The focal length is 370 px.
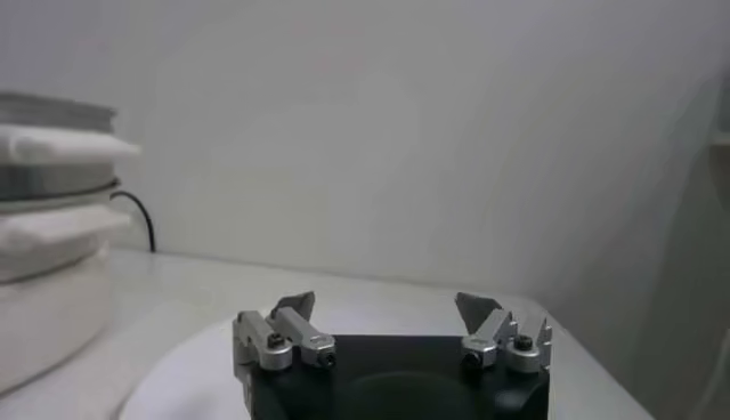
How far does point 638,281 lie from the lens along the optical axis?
23.88 inches

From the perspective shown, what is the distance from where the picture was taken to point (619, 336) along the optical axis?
24.70 inches

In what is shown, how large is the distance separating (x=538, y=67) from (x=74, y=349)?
25.62 inches

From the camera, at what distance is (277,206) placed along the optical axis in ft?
2.000

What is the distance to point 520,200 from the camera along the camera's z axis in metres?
0.590

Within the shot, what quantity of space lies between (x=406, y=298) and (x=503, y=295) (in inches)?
6.93

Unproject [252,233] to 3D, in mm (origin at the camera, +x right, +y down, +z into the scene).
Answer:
(-194, 36, 622)

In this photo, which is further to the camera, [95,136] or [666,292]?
[666,292]

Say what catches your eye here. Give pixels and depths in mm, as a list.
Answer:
- plate [183, 378]: 284 mm

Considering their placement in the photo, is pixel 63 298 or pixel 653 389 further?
pixel 653 389

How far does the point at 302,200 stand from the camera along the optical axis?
1.987 ft

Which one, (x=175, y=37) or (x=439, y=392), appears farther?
(x=175, y=37)

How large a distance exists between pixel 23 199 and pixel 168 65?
38.3cm

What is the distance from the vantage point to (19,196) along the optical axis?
26.6cm

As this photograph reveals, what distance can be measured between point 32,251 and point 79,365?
0.368 ft

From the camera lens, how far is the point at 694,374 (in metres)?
0.633

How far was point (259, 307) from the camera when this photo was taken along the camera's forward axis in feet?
1.554

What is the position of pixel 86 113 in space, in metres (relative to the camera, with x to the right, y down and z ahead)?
(-0.239, -0.083, 0.312)
